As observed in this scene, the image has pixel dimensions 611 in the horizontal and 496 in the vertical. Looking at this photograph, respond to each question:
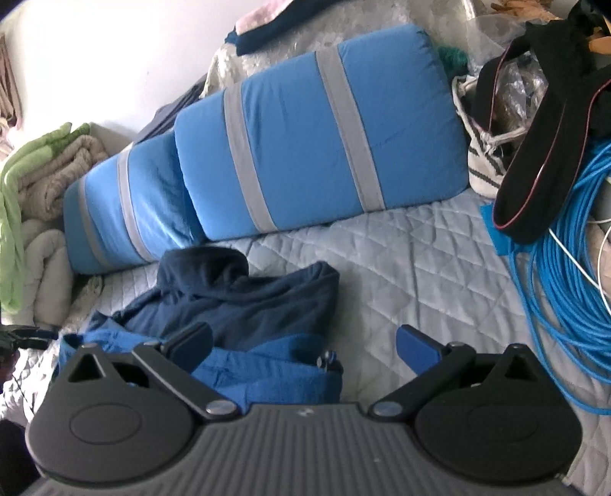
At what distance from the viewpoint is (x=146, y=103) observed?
2.644 feet

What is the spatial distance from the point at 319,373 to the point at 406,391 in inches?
5.25

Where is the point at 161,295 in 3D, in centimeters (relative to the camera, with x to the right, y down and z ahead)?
(-27.5, 6.7, 50.1)

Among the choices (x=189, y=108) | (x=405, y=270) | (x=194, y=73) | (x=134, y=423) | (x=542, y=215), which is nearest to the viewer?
(x=134, y=423)

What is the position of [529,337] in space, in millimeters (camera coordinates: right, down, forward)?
(226, 77, 214)

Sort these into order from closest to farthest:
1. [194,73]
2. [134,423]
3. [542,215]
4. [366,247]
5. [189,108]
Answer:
[134,423], [542,215], [366,247], [189,108], [194,73]

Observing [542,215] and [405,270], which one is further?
[405,270]

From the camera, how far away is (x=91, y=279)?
0.755 metres

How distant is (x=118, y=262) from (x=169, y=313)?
0.432m

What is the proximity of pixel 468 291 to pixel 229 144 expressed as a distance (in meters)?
0.479

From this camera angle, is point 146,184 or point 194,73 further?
point 194,73

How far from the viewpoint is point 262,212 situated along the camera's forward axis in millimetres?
547

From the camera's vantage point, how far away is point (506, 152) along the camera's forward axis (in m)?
0.323

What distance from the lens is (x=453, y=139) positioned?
38.5cm

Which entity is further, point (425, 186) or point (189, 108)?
point (189, 108)

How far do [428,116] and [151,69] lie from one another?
0.908 meters

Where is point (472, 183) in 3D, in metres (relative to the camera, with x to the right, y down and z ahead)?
(0.275, -0.127, 0.399)

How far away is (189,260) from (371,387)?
0.339 m

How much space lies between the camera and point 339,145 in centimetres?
44.5

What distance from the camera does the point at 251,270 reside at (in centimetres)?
50.0

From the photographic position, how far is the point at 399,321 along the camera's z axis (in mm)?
298

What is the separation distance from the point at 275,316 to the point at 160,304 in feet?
0.952

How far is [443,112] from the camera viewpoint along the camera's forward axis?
370mm
